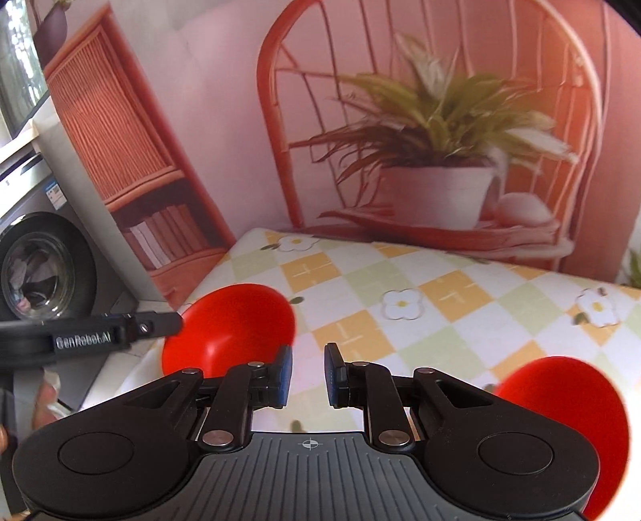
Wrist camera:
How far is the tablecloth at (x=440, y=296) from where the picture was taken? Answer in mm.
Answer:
The camera is 267 millimetres from the tablecloth at (x=440, y=296).
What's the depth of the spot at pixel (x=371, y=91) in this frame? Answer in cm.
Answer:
I'd estimate 26.3 centimetres.
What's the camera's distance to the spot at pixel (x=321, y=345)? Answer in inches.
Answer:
About 10.3 inches from the camera.
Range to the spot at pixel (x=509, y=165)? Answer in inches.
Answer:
About 10.9 inches from the camera.
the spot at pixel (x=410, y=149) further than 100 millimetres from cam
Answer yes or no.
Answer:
Yes
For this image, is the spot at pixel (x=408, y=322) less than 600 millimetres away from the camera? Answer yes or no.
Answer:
Yes
